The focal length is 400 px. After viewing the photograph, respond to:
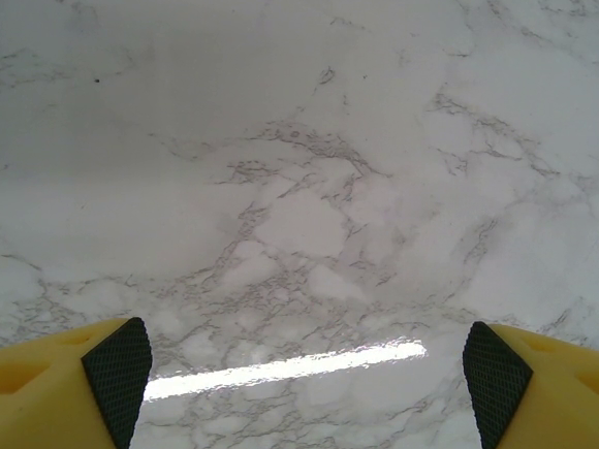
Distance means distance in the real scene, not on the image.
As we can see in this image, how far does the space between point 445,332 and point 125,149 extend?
243 mm

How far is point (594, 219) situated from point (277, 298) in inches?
10.64

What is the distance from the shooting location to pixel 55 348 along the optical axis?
0.251 ft

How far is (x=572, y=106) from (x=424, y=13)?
0.147m

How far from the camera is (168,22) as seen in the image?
0.231 m

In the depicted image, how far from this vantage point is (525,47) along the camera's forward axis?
0.302 metres

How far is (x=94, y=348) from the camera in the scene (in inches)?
2.98

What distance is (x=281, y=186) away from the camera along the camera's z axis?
252 millimetres

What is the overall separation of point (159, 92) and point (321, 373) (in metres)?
0.200

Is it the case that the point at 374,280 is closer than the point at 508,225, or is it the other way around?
the point at 374,280

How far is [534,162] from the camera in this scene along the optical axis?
0.307 metres

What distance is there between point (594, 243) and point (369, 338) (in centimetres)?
21.1

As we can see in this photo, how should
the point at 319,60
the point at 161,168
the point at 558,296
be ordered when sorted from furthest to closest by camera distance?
the point at 558,296 > the point at 319,60 > the point at 161,168

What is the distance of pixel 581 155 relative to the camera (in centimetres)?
32.0

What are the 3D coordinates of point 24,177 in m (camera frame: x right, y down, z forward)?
(-0.147, -0.025, 0.214)

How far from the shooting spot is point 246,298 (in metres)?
0.248

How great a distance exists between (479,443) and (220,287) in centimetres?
22.6

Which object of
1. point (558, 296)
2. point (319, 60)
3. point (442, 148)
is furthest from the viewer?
point (558, 296)

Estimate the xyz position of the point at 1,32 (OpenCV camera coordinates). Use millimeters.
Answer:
(-156, -101, 209)

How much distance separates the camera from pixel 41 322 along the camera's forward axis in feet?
0.714

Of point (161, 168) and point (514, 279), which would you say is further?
point (514, 279)

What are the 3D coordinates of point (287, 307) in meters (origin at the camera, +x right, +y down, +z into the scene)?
(-0.007, 0.052, 0.255)

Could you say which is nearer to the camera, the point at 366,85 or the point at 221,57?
the point at 221,57
